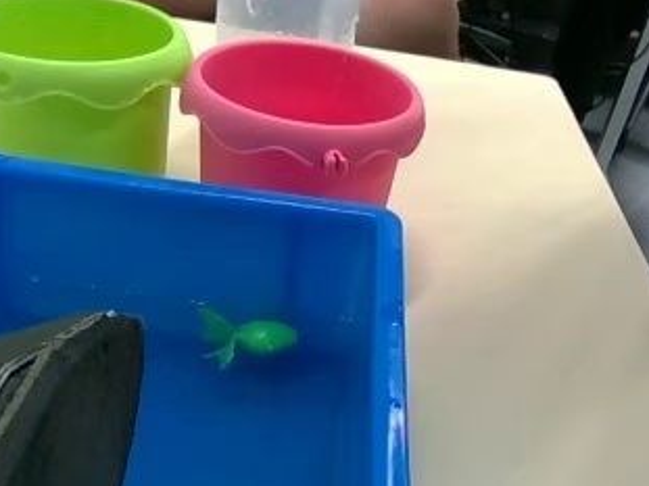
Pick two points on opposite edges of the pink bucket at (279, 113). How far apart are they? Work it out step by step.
Actual size ≈ 11.7 cm
Edge pixels: (180, 100), (422, 133)
Apparent size = √((422 - 180)² + (133 - 100)²) = 244 px
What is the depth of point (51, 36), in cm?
45.0
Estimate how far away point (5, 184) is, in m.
0.320
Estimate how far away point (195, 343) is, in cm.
34.2
